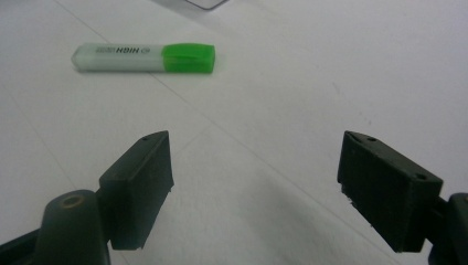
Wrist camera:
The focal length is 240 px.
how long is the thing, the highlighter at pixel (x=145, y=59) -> 0.120 m
